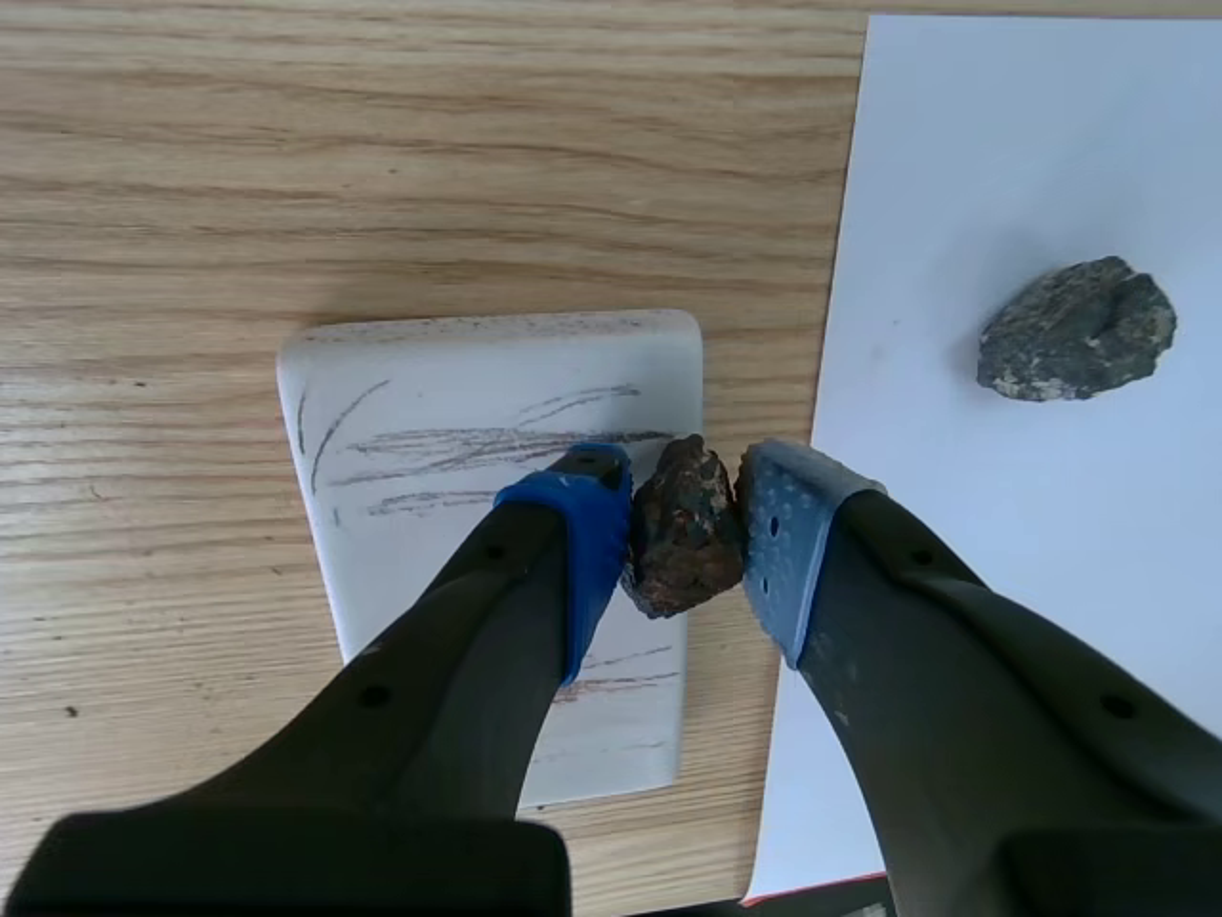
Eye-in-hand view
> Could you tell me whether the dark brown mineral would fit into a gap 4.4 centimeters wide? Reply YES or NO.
YES
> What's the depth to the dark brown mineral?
~12.6 centimeters
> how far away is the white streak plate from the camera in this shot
~11.5 centimeters
